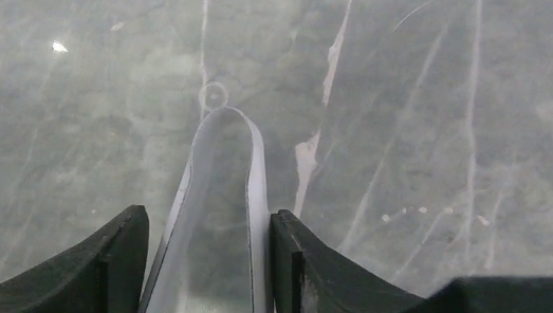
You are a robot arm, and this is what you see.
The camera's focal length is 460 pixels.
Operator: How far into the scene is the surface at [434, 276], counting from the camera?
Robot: approximately 16.8 centimeters
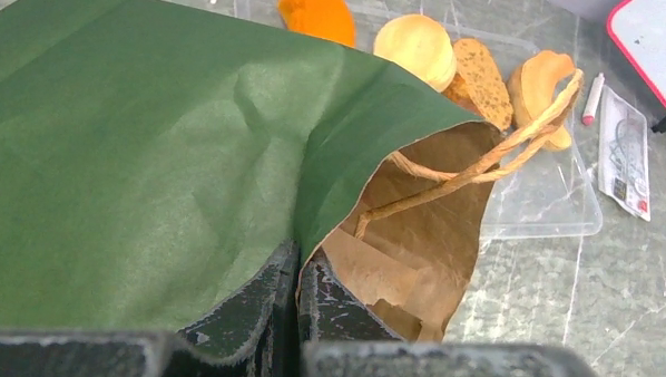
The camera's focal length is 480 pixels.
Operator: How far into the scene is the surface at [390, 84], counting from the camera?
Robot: approximately 18.7 centimeters
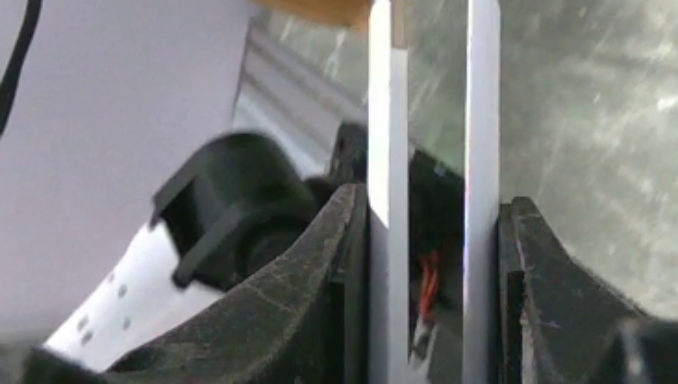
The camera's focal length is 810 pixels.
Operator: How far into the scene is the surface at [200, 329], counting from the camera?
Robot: approximately 9.3 centimeters
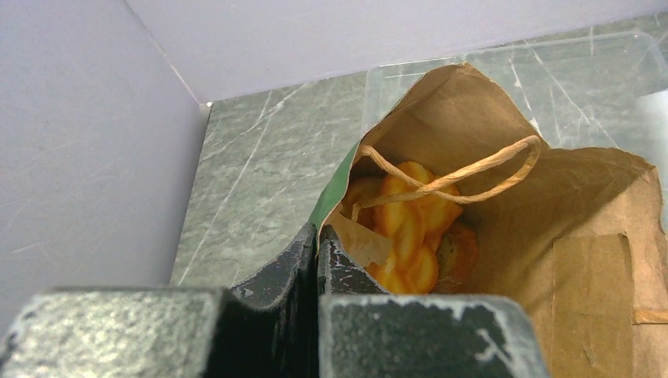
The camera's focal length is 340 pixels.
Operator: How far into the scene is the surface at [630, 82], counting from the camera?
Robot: approximately 44.0 centimeters
